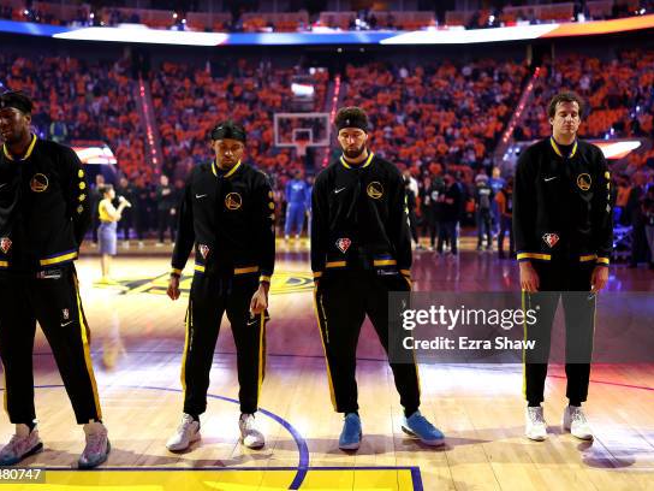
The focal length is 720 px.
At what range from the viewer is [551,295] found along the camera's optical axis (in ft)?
13.8

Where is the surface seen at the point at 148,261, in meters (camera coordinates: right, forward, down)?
(-3.66, 14.71, 0.33)

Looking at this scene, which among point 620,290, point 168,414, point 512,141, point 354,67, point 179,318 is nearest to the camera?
point 168,414

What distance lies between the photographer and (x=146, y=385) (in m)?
5.56

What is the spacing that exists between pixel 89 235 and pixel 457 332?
15.9m

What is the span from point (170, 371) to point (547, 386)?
3.04 meters

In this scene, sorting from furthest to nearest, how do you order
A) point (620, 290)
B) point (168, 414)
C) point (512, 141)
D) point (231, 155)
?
1. point (512, 141)
2. point (620, 290)
3. point (168, 414)
4. point (231, 155)

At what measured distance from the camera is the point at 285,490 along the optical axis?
348 cm

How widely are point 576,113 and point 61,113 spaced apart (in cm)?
2448

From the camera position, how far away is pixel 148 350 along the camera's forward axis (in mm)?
6774

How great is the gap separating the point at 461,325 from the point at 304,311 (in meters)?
1.98

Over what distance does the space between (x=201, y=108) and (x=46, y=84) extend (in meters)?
5.77

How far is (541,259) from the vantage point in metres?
4.19

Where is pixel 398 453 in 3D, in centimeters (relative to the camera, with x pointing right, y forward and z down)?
(40, 404, 116)

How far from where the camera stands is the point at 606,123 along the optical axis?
926 inches

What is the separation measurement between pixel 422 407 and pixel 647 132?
1957cm

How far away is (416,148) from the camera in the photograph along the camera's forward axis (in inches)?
981

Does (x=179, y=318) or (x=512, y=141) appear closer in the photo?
(x=179, y=318)

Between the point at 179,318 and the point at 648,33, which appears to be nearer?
the point at 179,318

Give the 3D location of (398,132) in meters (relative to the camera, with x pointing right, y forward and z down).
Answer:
(2.58, 25.96, -4.05)

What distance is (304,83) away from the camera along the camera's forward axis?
2765cm

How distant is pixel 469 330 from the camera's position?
7.75 metres

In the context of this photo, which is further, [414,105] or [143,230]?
[414,105]
